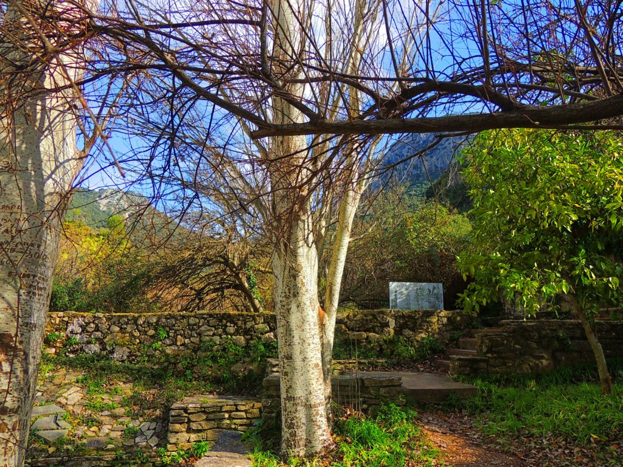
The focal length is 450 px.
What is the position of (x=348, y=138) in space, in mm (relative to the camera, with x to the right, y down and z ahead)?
(252, -652, 3104)

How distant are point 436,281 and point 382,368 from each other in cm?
359

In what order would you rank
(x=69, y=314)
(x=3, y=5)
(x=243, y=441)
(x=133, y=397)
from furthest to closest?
1. (x=69, y=314)
2. (x=133, y=397)
3. (x=243, y=441)
4. (x=3, y=5)

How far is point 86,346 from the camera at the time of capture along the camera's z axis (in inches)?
335

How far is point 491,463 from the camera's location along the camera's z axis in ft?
15.5

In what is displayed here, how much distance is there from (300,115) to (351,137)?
2.48 metres

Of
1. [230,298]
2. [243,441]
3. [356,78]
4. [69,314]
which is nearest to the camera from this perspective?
[356,78]

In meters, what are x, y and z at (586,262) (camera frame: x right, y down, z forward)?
(3.51, 0.37, 5.79)

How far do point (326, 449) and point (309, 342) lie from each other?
1.16 metres

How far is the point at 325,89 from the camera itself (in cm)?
398

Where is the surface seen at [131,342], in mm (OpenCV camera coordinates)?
(-3407, 2069, 8586)

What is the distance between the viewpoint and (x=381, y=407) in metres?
6.03

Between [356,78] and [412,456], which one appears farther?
[412,456]

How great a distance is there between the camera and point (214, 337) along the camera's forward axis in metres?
8.58

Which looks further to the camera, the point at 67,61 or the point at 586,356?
the point at 586,356

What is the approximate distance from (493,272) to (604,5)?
3799mm

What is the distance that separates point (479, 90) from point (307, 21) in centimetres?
182

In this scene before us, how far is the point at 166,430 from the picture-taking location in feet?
21.6

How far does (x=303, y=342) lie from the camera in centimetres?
484

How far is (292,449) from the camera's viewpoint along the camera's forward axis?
15.8ft

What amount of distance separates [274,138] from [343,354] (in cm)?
516

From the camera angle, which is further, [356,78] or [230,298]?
[230,298]

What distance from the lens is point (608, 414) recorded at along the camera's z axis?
5.18 m
